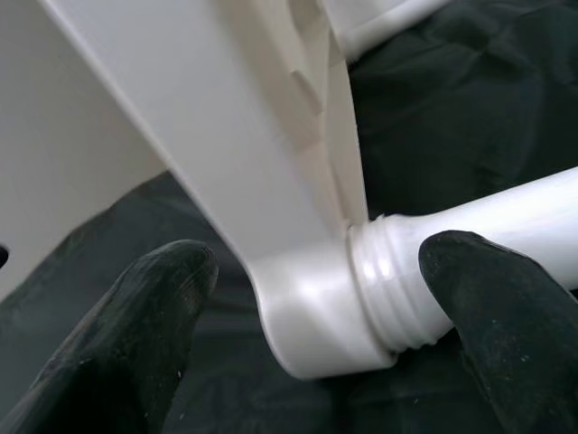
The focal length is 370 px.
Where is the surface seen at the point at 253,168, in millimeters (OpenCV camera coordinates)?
(-10, -12, 99)

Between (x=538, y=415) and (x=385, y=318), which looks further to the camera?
(x=385, y=318)

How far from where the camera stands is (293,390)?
0.128 meters

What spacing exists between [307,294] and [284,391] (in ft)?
0.135

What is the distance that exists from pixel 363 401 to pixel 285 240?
60 millimetres

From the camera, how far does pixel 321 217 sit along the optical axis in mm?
110

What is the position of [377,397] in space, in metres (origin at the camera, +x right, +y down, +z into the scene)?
(0.029, 0.060, 0.118)

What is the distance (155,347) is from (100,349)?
1.2cm

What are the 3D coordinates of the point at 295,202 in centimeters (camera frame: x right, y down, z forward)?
(0.2, -0.3, 10.5)

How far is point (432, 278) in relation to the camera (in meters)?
0.095

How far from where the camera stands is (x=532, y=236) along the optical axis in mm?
107

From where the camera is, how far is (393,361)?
0.380 feet

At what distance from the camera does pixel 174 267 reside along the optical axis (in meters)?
0.079

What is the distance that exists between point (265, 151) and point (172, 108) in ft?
0.083

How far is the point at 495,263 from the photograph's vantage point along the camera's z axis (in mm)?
76

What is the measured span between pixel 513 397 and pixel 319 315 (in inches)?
2.24

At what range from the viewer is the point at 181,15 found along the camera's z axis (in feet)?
0.267

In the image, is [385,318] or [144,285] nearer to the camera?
[144,285]

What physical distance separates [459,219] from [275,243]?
0.059 meters

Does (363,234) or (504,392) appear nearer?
(504,392)

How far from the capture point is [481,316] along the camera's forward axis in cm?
7.4
